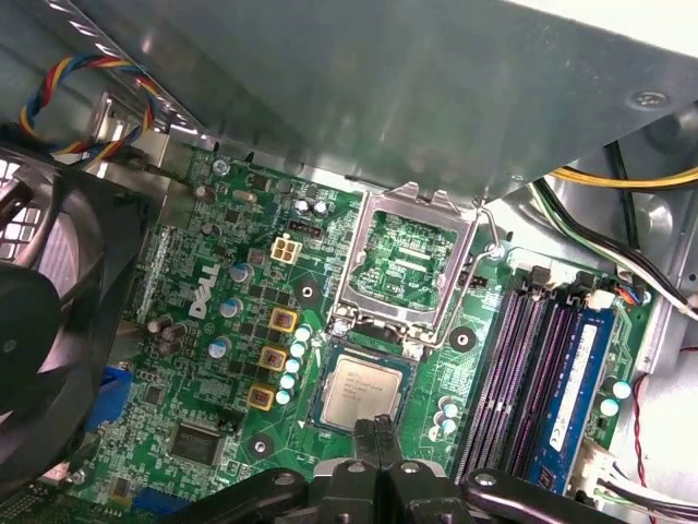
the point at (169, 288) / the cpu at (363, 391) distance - 0.103 meters.
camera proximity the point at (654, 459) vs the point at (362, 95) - The point at (362, 95).
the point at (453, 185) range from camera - 0.167 meters.
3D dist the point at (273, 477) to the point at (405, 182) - 0.132 meters.
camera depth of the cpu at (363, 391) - 0.194 meters.
